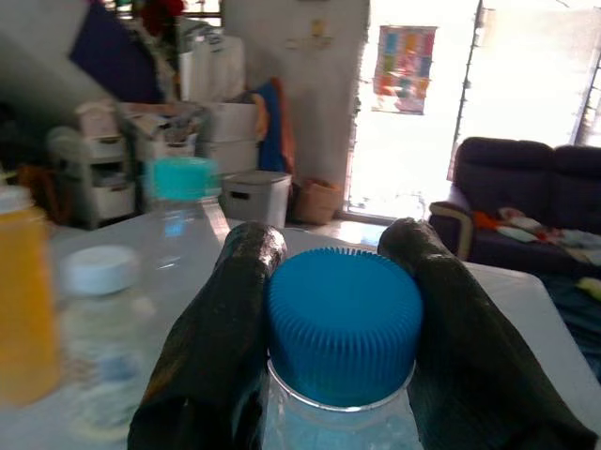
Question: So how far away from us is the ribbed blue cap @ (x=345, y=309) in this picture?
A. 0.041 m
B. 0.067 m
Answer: B. 0.067 m

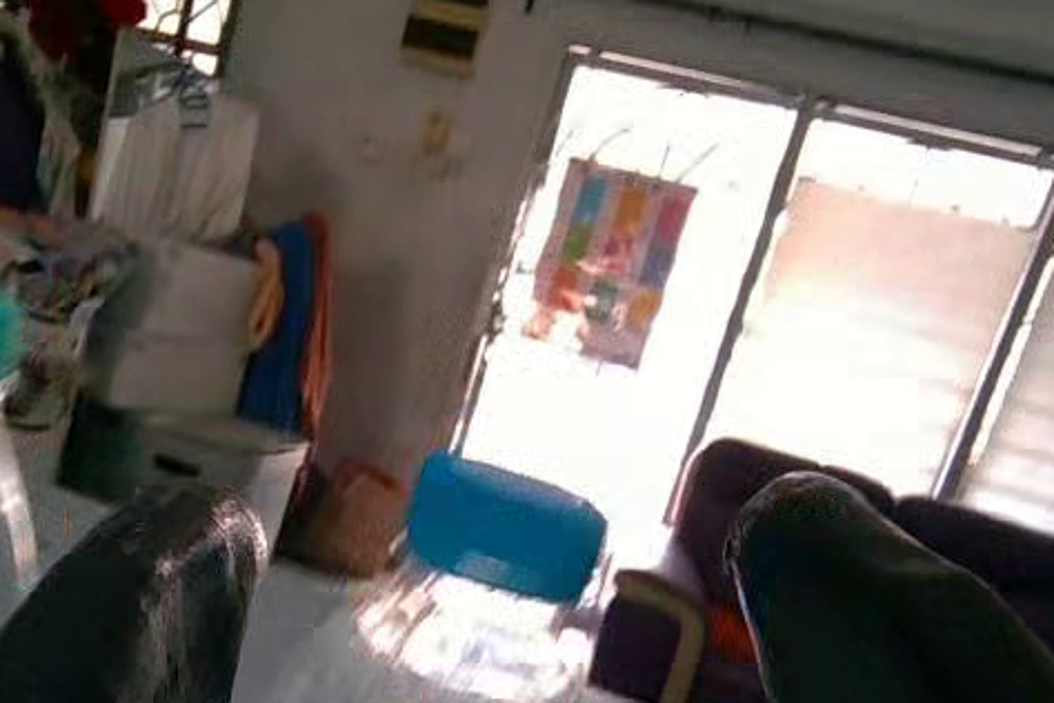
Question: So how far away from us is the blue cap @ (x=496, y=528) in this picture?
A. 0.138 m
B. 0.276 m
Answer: A. 0.138 m

